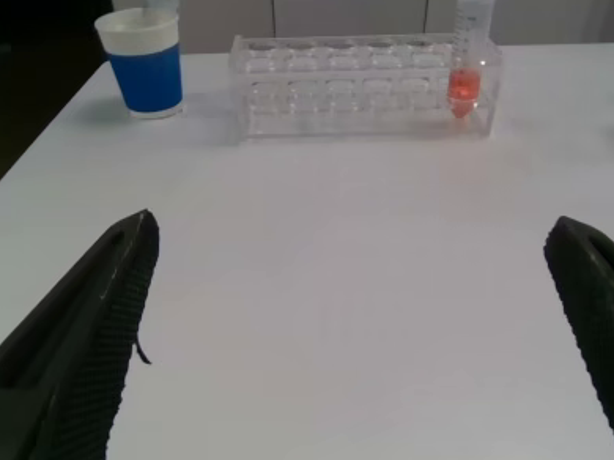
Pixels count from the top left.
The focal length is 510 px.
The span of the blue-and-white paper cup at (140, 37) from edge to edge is 6.3 centimetres.
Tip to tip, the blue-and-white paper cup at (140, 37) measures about 10.7 centimetres.
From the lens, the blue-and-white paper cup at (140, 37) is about 46.1 centimetres away.
